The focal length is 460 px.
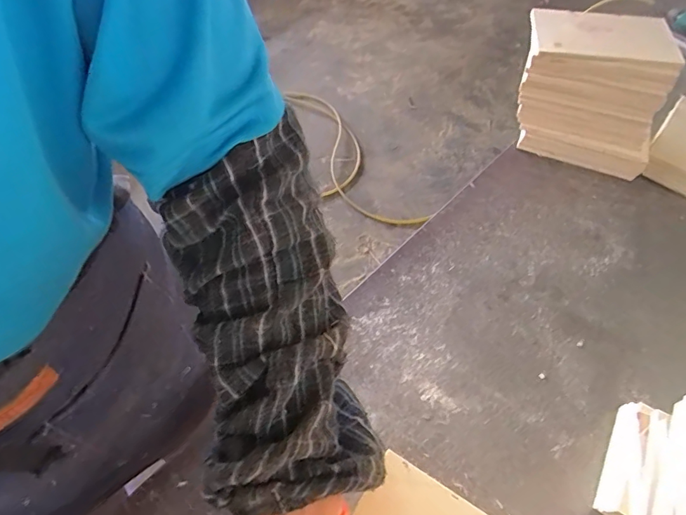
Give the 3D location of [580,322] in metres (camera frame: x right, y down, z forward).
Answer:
(0.293, 0.080, 0.558)

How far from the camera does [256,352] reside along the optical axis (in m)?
0.27

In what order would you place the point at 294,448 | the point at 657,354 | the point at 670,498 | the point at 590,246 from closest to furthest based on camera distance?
the point at 294,448, the point at 670,498, the point at 657,354, the point at 590,246

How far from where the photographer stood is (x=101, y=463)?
0.50 metres

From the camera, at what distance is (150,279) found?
46.8cm

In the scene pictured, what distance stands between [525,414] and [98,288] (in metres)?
0.43

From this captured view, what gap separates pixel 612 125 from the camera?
0.66 m

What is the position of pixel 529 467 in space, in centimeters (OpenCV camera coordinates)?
(19.5, 21.9, 47.8)

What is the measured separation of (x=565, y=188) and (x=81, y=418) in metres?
0.69

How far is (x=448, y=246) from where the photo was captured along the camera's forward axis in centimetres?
62.1

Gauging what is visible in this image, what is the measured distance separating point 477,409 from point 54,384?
0.40m

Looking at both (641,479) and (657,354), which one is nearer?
(641,479)

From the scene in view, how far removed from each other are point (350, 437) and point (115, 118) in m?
0.24

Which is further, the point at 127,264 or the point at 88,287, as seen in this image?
the point at 127,264

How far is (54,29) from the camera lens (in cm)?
20.2

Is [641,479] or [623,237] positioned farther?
[623,237]

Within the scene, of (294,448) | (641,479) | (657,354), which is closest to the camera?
(294,448)

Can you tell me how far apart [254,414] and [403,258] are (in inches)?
15.18

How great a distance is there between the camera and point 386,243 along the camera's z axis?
61.85 inches

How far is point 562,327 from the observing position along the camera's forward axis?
550mm

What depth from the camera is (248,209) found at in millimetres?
264

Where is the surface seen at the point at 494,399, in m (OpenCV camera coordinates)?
(0.164, 0.153, 0.494)

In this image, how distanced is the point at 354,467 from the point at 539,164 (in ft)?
2.00
